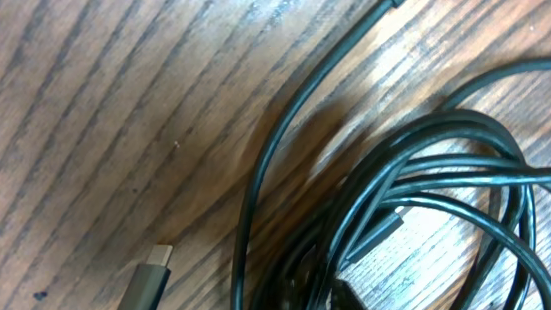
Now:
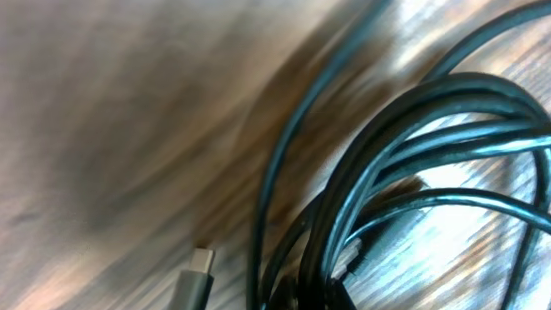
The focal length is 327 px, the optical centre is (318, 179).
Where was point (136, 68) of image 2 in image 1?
[138, 167]
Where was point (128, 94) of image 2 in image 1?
[131, 187]
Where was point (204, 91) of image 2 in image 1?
[195, 180]
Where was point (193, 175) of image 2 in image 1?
[188, 249]
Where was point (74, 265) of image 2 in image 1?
out of view
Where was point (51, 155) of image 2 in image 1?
[64, 241]
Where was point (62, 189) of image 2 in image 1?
[73, 269]
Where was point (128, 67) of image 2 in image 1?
[131, 166]
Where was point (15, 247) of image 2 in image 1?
out of view
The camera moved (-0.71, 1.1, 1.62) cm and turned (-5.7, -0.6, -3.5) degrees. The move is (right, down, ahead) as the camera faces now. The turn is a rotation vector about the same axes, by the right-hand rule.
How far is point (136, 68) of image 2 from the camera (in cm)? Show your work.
In image 1: (138, 167)
Lens distortion: small
Corrected for the turn = (138, 167) rotated by (5.7, 0.6, 3.5) degrees = (143, 123)
Disparity in y = 123 − 68 = 55 px
Pixels from centre = 123 − 179 = -56 px
Depth = (focal length × move down − pixels from centre × move ahead) ÷ disparity = (327 × 1.1 − (-56) × 1.62) ÷ 55 = (359.7 − (-90.72)) ÷ 55 = 450.42 ÷ 55 = 8.2 cm
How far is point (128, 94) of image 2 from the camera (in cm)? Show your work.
In image 1: (131, 187)
Lens distortion: small
Corrected for the turn = (131, 187) rotated by (5.7, 0.6, 3.5) degrees = (136, 143)
Disparity in y = 143 − 94 = 49 px
Pixels from centre = 143 − 179 = -36 px
Depth = (focal length × move down − pixels from centre × move ahead) ÷ disparity = (327 × 1.1 − (-36) × 1.62) ÷ 49 = (359.7 − (-58.32)) ÷ 49 = 418.02 ÷ 49 = 8.5 cm
